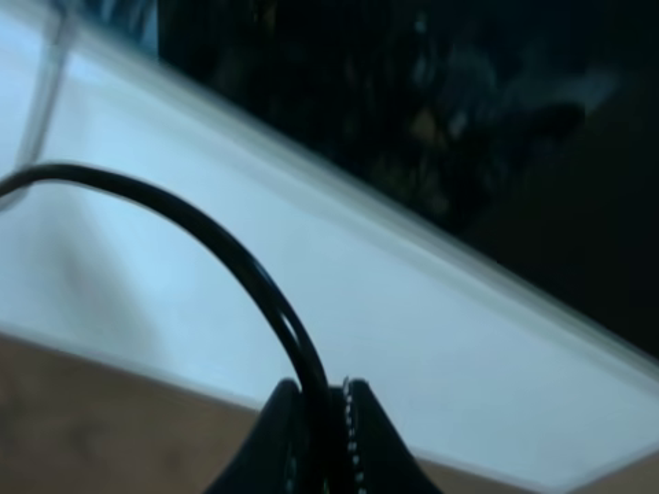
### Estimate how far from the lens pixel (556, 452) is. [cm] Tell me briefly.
Roughly 82.7 centimeters from the viewpoint.

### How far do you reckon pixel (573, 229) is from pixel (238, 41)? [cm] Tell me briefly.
Somewhere around 82.0 centimeters.

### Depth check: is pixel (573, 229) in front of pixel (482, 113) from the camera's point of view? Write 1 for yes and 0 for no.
1

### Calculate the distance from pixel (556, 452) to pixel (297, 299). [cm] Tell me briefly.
It comes to 63.4 centimeters.

